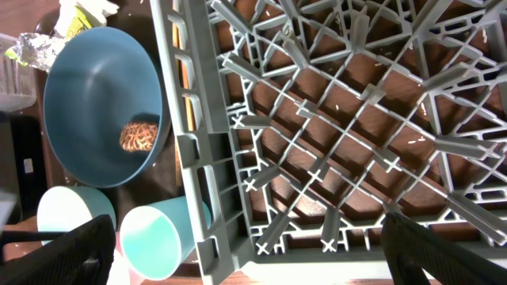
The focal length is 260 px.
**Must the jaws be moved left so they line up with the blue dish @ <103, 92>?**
yes

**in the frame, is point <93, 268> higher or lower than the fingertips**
lower

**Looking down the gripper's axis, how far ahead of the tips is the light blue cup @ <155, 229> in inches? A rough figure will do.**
~6 inches

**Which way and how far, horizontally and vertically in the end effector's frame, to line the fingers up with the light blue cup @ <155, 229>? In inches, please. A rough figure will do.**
4 inches to the left and 6 inches down

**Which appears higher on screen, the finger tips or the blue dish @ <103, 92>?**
the blue dish @ <103, 92>

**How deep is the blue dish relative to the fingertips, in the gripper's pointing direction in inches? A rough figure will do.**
~12 inches

